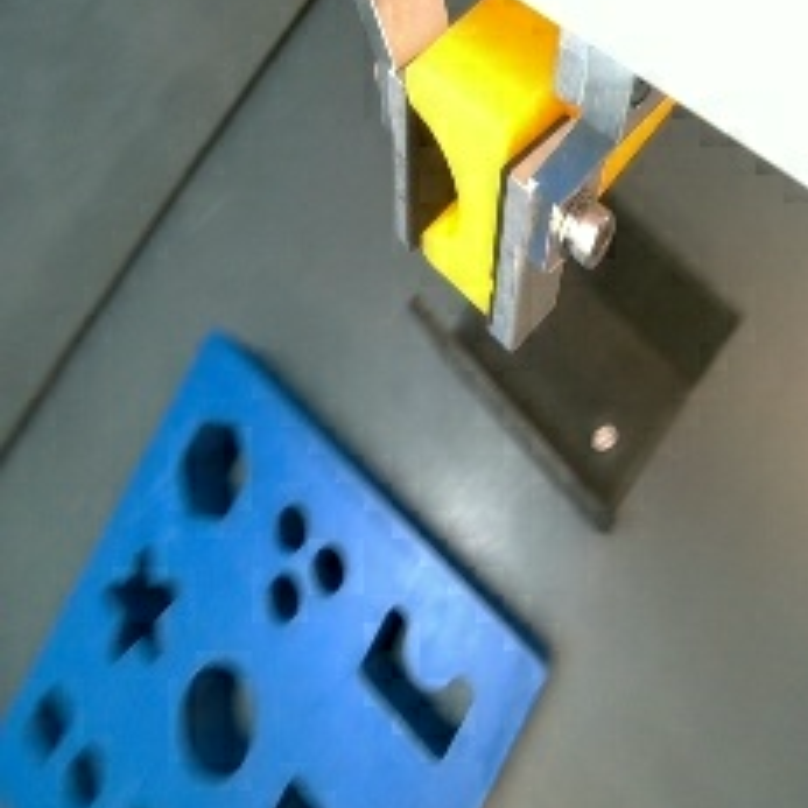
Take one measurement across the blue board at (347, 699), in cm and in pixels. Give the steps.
Actual size ~ 23.6 cm
Endpoints: (91, 564), (493, 776)
Size in pixels = sqrt((493 - 91)**2 + (776 - 564)**2) = 454 px
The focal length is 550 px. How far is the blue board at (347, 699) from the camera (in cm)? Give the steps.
Distance from the camera = focal length * actual size / size in pixels = 550 * 23.6 / 454 = 28.6 cm
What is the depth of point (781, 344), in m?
0.29
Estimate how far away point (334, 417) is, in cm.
34.2
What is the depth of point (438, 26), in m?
0.13
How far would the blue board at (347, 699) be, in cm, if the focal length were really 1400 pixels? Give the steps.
Distance from the camera = focal length * actual size / size in pixels = 1400 * 23.6 / 454 = 72.8 cm
